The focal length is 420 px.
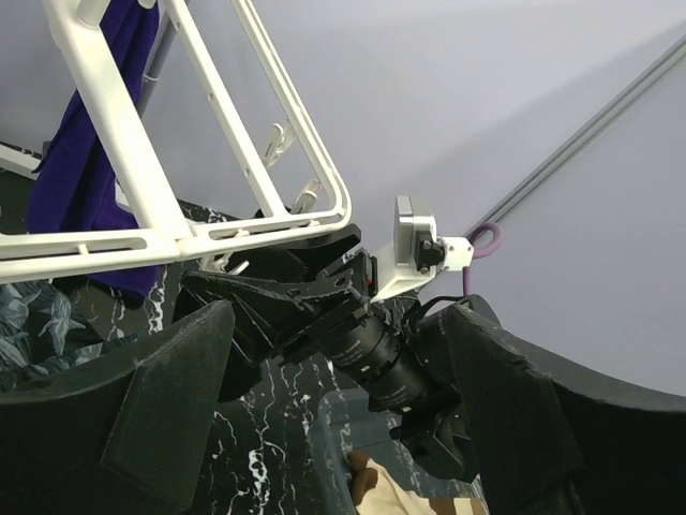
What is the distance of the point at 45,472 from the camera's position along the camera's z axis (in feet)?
0.200

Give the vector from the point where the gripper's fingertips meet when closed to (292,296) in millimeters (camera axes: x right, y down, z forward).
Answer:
(-34, 5, 134)

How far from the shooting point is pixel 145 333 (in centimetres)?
60.7

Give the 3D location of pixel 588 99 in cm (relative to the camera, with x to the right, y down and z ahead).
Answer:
(54.6, -36.2, 92.3)

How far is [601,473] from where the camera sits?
0.061 m

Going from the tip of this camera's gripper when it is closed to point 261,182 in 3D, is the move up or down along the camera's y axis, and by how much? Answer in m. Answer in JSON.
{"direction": "up", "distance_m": 0.077}

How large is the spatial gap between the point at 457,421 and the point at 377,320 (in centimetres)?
10.9

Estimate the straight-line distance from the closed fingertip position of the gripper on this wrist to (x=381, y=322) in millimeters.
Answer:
178

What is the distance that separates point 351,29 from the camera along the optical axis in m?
0.677

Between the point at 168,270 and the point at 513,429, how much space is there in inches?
27.73

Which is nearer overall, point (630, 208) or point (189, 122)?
point (189, 122)

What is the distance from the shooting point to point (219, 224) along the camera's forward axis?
26.5cm

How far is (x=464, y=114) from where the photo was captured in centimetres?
86.5

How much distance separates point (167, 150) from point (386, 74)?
0.421 m

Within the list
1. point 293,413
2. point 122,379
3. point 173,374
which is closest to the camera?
point 122,379

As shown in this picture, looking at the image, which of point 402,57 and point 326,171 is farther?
point 402,57

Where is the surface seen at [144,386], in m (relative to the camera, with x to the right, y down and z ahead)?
(-0.041, 0.026, 0.085)

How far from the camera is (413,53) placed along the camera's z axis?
28.92 inches

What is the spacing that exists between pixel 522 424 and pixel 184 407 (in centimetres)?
8.0

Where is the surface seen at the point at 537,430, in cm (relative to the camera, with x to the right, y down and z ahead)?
(3.7, 3.2, 7.8)

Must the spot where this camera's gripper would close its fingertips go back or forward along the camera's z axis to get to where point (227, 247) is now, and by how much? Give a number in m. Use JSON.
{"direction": "forward", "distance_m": 0.116}

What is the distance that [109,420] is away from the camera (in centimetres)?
7.4

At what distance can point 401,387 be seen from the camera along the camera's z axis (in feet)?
1.082

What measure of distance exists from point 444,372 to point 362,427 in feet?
1.565

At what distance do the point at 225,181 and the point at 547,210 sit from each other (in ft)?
2.502

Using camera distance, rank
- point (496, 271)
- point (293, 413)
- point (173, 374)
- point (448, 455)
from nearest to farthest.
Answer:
point (173, 374), point (448, 455), point (293, 413), point (496, 271)

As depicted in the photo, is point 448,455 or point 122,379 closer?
point 122,379
